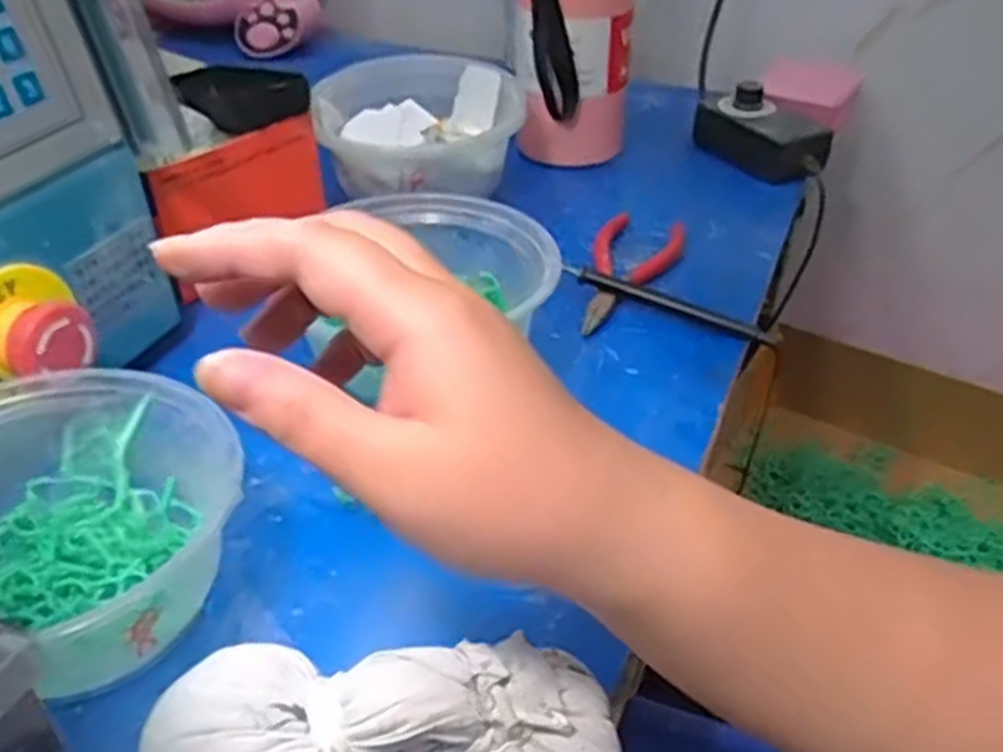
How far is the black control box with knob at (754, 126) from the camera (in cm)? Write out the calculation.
Opposite edges: (699, 101), (824, 167)
True size parallel to the image plane ≈ 10.1 cm
Apparent size = √((824 - 699)² + (167 - 101)²) = 141 px
Focal length ≈ 880 px
Distance from the camera = focal length × true size / apparent size = 880 × 10.1 / 141 = 63.0 cm
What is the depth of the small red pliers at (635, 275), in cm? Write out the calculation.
Opposite edges: (581, 325), (686, 234)
True size parallel to the image plane ≈ 8.2 cm
Apparent size = √((686 - 581)² + (325 - 234)²) = 139 px
Distance from the camera = focal length × true size / apparent size = 880 × 8.2 / 139 = 51.9 cm
